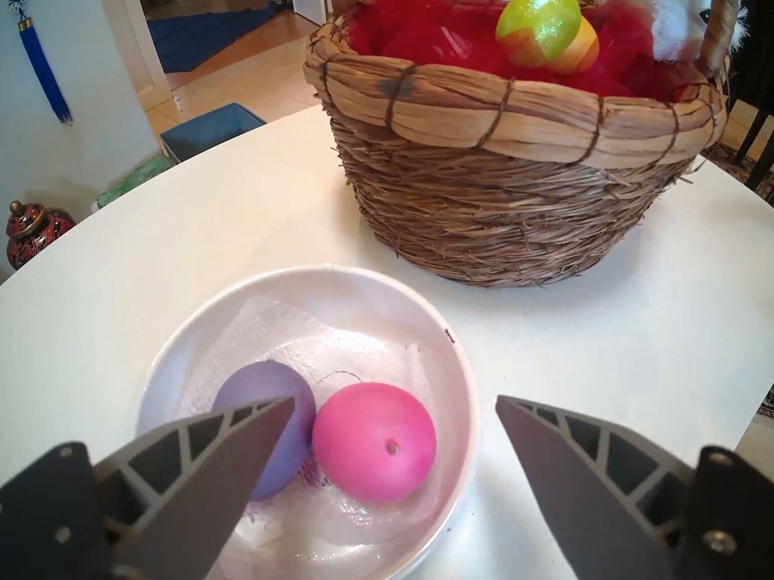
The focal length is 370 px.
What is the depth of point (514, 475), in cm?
16.8
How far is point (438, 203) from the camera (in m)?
0.18
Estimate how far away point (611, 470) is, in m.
0.07
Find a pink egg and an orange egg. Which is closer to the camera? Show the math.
Pink egg: pixel (372, 429), depth ~ 11.7 cm
Orange egg: pixel (580, 55), depth ~ 17.0 cm
Comparison: 11.7 < 17.0
Answer: pink egg
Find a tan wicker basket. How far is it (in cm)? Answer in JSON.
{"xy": [495, 182], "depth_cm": 15.9}
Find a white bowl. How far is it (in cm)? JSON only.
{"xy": [274, 576], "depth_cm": 11.7}
